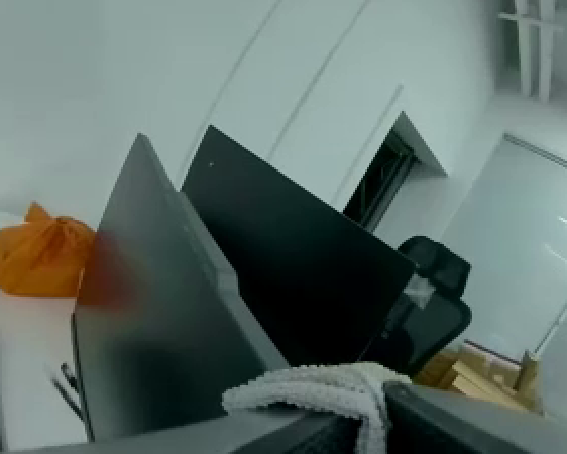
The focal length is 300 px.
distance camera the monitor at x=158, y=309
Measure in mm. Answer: Estimated at 211 mm.
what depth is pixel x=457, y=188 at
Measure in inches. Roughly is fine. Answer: Estimated at 91 in.
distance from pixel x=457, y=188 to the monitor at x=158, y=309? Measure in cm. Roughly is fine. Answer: ~263 cm
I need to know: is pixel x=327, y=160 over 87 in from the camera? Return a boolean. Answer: False
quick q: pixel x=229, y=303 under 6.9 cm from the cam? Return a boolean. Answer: False
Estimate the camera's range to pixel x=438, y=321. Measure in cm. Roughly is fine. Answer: Approximately 112 cm.
